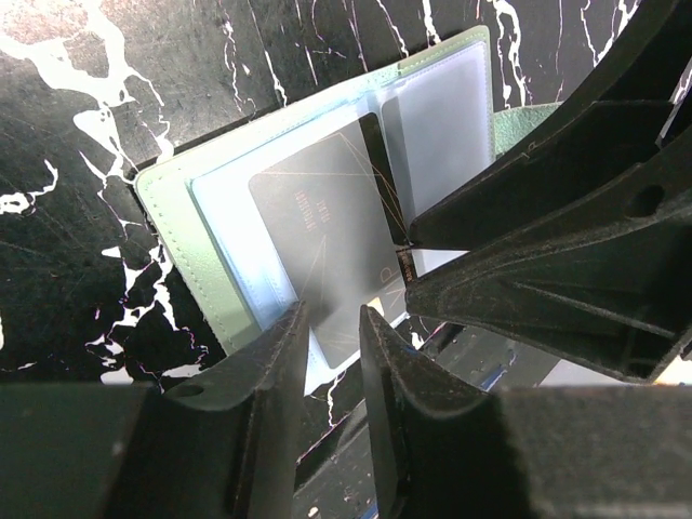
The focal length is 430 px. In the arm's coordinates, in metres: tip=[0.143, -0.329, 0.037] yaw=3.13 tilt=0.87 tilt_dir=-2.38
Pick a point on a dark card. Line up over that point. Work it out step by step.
Dark card: pixel (320, 204)
Going straight down, the gripper lands at: (316, 306)
Error right in the picture: about 0.002 m
Error up in the picture: about 0.037 m
Picture right, in the arm's axes = (cos(yaw), sin(yaw)) = (cos(3.13), sin(3.13)) = (-1.000, 0.012)
Picture up, in the arm's axes = (-sin(yaw), cos(yaw)) = (-0.012, -1.000)
Move = error right * picture right + error up * picture up = 0.002 * (-1.000, 0.012) + 0.037 * (-0.012, -1.000) = (-0.002, -0.037) m
Goal = tip + move = (0.143, -0.329) + (-0.002, -0.037) = (0.141, -0.366) m
Length of the move = sqrt((-0.002)^2 + (-0.037)^2) = 0.037 m
Lined up before the move (within 0.02 m)? 0.037 >= 0.02, so no
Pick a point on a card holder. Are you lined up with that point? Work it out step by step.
Card holder: pixel (210, 199)
Going straight down, the gripper lands at: (316, 306)
Error right in the picture: about -0.036 m
Error up in the picture: about 0.043 m
Picture right, in the arm's axes = (cos(yaw), sin(yaw)) = (cos(3.13), sin(3.13)) = (-1.000, 0.012)
Picture up, in the arm's axes = (-sin(yaw), cos(yaw)) = (-0.012, -1.000)
Move = error right * picture right + error up * picture up = -0.036 * (-1.000, 0.012) + 0.043 * (-0.012, -1.000) = (0.035, -0.043) m
Goal = tip + move = (0.143, -0.329) + (0.035, -0.043) = (0.178, -0.372) m
Length of the move = sqrt(0.035^2 + (-0.043)^2) = 0.055 m
Lined up (within 0.02 m)? 0.055 >= 0.02, so no
